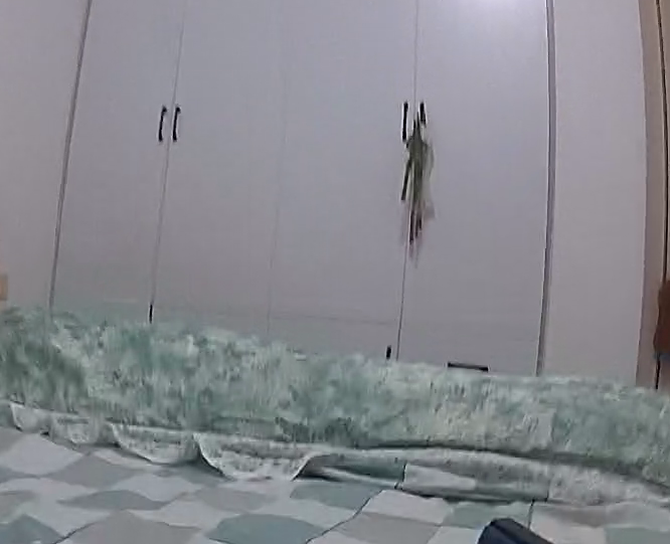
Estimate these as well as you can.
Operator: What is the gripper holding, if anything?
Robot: Nothing that can be seen
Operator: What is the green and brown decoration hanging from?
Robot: A wardrobe door handle
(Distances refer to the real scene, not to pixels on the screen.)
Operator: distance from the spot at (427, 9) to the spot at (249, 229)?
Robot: 95 centimetres or so.
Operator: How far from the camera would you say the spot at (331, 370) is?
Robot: I'd estimate 123 centimetres.
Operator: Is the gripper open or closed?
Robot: Can't tell; too little of it is visible
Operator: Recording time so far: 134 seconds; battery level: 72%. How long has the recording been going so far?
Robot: The recording has been going for 134 seconds.
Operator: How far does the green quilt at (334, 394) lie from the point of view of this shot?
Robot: Roughly 116 centimetres.
